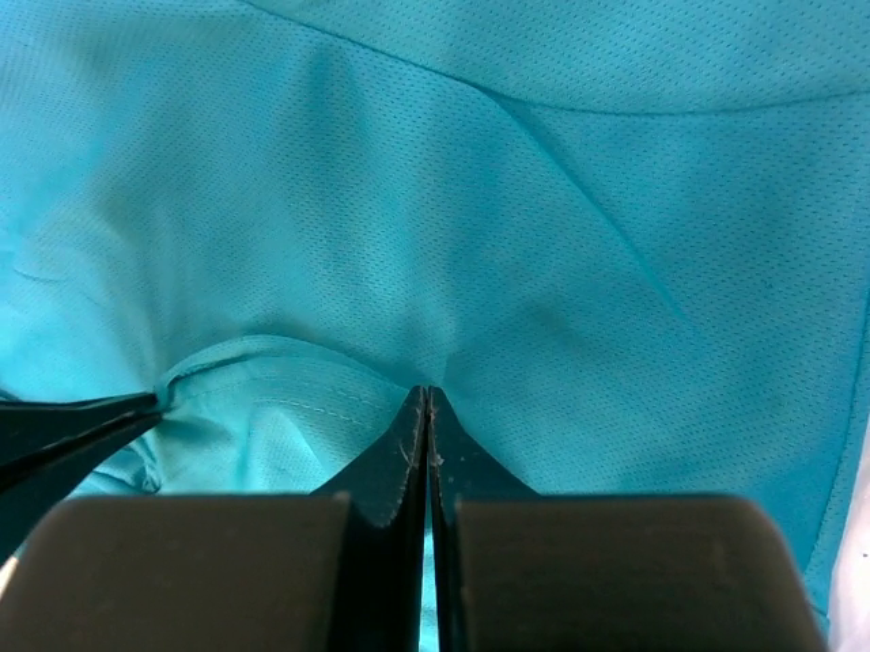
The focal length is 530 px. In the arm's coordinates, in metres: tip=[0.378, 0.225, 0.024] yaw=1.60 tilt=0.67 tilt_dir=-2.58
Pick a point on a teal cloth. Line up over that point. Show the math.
Teal cloth: at (581, 216)
Where the gripper would land: (440, 386)
Offset right in the picture ~ 0.038 m
Offset up in the picture ~ 0.051 m
Picture right, in the arm's axes = (cos(yaw), sin(yaw)) = (cos(1.60), sin(1.60)) = (-0.029, 1.000)
Picture up, in the arm's axes = (-sin(yaw), cos(yaw)) = (-1.000, -0.029)
Move = offset right * picture right + offset up * picture up = 0.038 * (-0.029, 1.000) + 0.051 * (-1.000, -0.029) = (-0.052, 0.037) m
Goal = tip + move = (0.378, 0.225) + (-0.052, 0.037) = (0.326, 0.262) m
Distance to move = sqrt((-0.052)**2 + 0.037**2) = 0.064 m
Lined up to begin with (within 0.02 m)? 0.064 >= 0.02, so no
